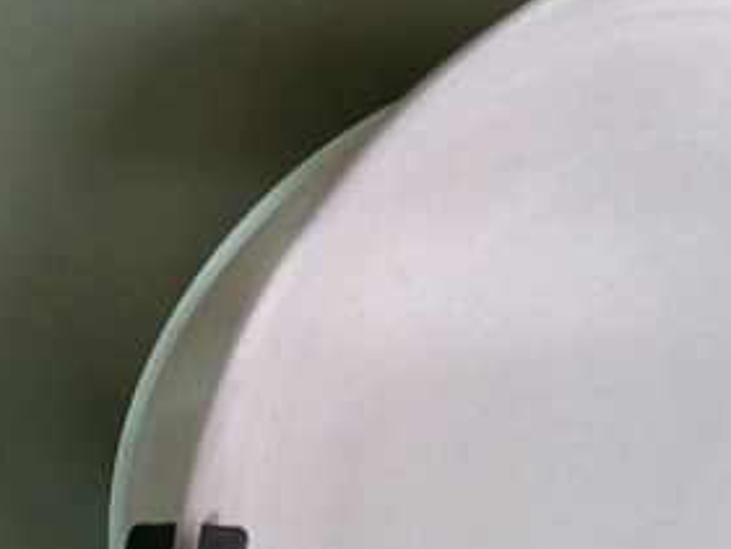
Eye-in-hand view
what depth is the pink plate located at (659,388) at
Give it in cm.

~20.7 cm

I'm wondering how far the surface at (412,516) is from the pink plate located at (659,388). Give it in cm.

~5.5 cm

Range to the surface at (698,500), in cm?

~21.8 cm

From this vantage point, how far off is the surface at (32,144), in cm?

~19.0 cm

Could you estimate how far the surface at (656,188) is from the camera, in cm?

~18.9 cm

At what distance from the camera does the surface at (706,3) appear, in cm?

~16.9 cm

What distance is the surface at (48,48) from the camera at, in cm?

~18.6 cm

